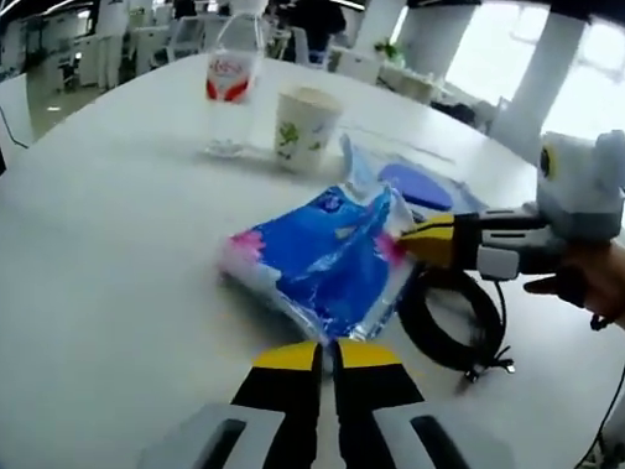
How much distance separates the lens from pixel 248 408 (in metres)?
0.062

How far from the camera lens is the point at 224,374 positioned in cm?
12.5

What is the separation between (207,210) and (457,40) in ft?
16.407

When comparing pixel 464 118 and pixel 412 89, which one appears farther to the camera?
pixel 412 89

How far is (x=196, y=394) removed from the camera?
4.39 inches

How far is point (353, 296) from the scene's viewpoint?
0.156 m

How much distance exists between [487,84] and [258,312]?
397.9 cm

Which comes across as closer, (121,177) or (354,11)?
(121,177)

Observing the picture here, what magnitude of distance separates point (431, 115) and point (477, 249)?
32.20 inches

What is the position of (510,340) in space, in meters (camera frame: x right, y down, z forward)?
(0.189, 0.104, 0.184)

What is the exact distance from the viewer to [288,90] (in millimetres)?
251

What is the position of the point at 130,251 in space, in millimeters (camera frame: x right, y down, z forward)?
(-133, 13, 158)

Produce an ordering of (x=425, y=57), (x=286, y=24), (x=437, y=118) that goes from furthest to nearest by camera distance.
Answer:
(x=425, y=57)
(x=286, y=24)
(x=437, y=118)

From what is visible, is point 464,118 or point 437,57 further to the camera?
point 437,57

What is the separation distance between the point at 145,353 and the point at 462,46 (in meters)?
4.913

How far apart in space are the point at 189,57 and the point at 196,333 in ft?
2.896

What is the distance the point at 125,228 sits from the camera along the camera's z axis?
0.170 m

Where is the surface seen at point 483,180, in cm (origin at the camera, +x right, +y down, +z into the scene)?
(36.5, -11.5, 46.9)

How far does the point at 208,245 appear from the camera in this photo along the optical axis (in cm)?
18.3

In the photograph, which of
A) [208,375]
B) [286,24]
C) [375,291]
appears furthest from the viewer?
[286,24]

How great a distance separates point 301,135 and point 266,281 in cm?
15.8

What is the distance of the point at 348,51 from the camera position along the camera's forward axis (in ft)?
8.037

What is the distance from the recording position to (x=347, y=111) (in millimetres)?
497
